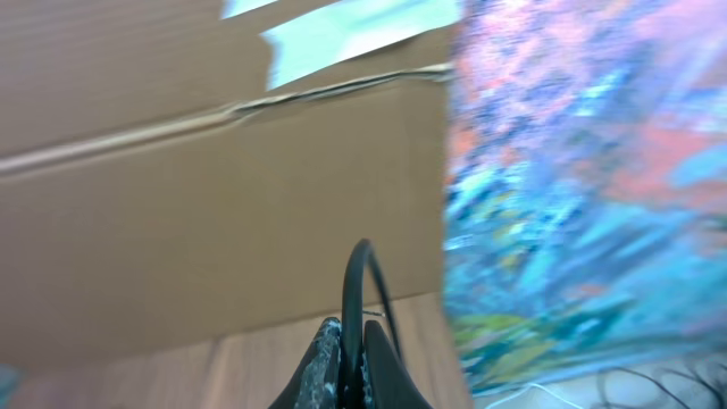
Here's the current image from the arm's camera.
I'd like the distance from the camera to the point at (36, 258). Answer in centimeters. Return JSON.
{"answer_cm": 45.4}
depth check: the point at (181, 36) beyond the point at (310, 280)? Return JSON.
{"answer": false}
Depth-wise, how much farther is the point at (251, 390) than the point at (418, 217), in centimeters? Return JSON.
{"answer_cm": 10.5}
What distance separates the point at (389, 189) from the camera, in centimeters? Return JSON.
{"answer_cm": 45.6}
